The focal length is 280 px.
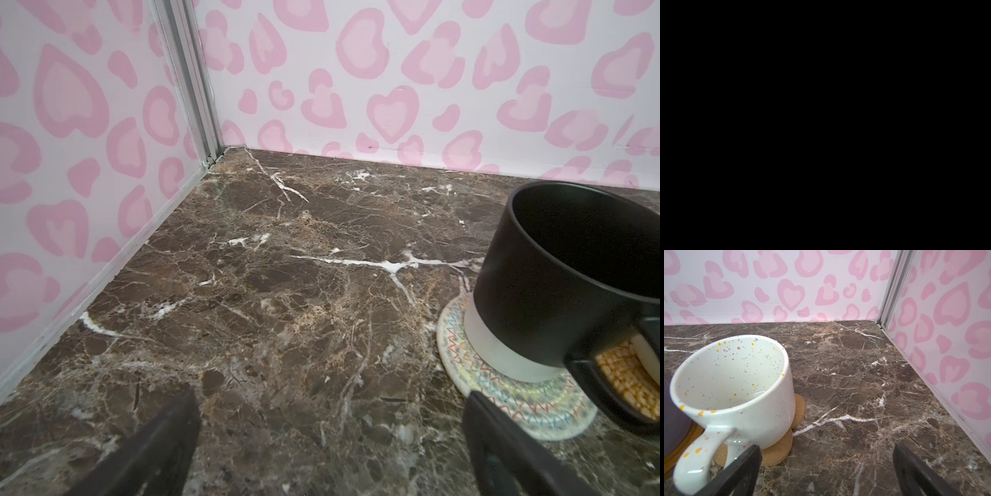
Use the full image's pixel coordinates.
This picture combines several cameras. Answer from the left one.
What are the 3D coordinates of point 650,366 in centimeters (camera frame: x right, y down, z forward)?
(22.4, 7.7, 19.4)

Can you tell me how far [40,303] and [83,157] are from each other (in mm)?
141

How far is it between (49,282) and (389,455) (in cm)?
33.6

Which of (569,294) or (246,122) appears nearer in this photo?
(569,294)

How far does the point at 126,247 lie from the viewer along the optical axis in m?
0.350

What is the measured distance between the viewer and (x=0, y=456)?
0.536 feet

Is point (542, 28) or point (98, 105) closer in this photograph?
point (98, 105)

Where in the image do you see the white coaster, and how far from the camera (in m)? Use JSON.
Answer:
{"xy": [533, 404], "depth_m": 0.185}

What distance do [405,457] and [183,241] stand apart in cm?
26.6

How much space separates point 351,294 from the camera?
0.817ft

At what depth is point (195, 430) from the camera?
0.091 m

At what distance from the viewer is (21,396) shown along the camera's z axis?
0.612 ft

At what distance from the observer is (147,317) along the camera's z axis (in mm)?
229

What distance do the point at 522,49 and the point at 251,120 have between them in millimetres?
380

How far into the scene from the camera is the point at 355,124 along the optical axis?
0.425m

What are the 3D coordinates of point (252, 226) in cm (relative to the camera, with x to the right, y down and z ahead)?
(-8.6, -2.2, 31.1)

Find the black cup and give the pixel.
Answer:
(586, 276)

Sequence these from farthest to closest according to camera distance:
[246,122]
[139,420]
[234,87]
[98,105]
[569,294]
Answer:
[246,122] → [234,87] → [98,105] → [139,420] → [569,294]

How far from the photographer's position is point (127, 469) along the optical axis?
62mm
